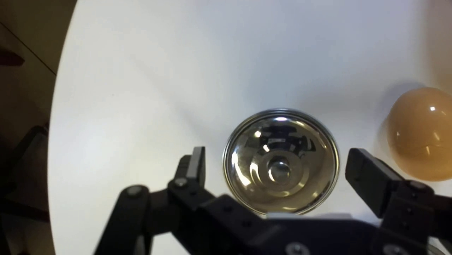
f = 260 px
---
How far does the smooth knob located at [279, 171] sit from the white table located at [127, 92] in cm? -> 15.0 centimeters
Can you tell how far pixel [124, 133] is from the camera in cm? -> 24.0 centimeters
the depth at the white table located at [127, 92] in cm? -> 23.1 centimeters
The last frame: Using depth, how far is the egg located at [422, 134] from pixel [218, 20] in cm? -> 16.2 centimeters
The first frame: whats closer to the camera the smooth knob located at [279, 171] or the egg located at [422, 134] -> the egg
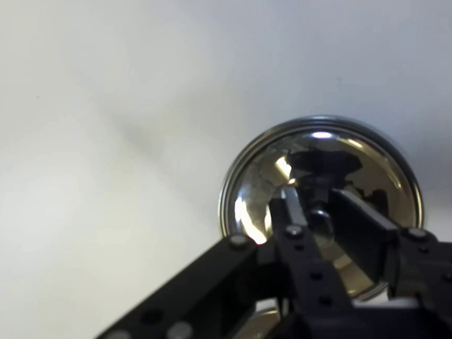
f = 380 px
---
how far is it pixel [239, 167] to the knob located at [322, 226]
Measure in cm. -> 4.8 centimeters
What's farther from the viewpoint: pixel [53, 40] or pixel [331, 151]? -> pixel [53, 40]
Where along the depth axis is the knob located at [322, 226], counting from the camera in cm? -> 16.5 centimeters
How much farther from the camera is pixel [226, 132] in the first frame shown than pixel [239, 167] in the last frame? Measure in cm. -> 4.0 centimeters
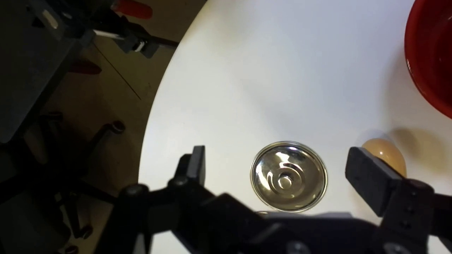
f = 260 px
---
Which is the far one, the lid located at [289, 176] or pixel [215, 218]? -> the lid located at [289, 176]
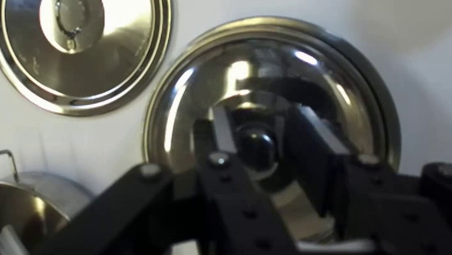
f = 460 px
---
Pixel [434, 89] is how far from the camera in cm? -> 20.0 centimeters
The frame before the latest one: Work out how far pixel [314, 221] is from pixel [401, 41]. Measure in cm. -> 25.6 centimeters
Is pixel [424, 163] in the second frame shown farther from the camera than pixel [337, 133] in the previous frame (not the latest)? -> no
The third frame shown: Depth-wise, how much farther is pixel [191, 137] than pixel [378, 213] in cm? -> 23.7 centimeters
